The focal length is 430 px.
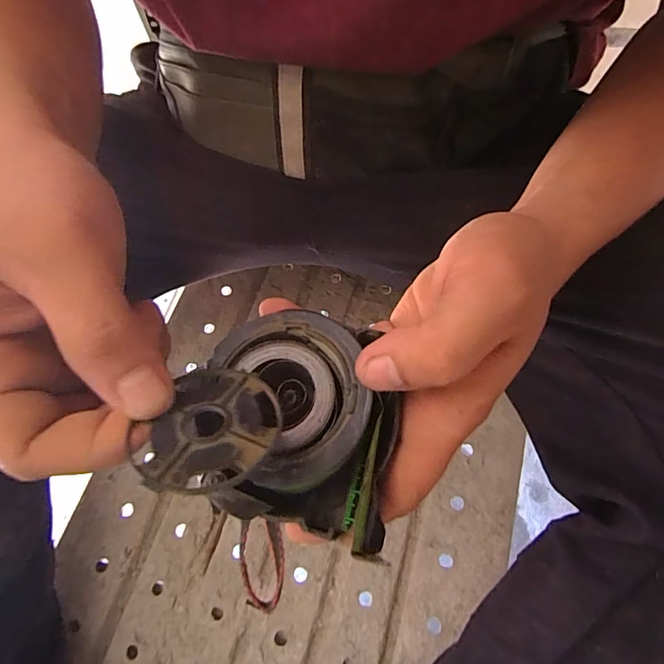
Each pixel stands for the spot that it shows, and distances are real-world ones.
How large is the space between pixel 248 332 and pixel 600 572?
0.241m

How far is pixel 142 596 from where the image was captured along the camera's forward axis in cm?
39.4

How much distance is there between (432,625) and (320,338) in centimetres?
33.0

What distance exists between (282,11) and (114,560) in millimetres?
460

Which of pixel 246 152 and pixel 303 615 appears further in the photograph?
pixel 303 615

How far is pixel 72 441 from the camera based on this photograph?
13.6 cm

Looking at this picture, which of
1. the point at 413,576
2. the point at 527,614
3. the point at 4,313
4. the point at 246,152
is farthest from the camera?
the point at 413,576

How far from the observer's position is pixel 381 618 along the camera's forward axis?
0.371 m

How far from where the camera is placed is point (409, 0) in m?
0.197

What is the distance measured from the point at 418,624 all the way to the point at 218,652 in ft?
0.569

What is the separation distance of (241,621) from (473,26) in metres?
0.463

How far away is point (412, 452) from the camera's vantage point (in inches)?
6.42

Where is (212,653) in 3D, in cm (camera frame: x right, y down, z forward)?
(-10.3, 27.7, 37.2)

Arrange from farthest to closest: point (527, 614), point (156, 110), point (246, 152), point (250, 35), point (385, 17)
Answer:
1. point (156, 110)
2. point (246, 152)
3. point (527, 614)
4. point (250, 35)
5. point (385, 17)

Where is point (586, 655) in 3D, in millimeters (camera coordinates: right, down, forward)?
(134, 170, 227)

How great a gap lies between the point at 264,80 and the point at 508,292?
8.30 inches

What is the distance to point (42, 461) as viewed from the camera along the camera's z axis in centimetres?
13.4

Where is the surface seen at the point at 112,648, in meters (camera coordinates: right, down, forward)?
(-0.194, 0.280, 0.382)

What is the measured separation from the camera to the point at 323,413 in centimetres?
15.8

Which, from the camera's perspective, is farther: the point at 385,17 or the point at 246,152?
the point at 246,152

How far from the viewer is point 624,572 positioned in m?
0.237

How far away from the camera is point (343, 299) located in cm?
49.6

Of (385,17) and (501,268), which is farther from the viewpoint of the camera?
(385,17)
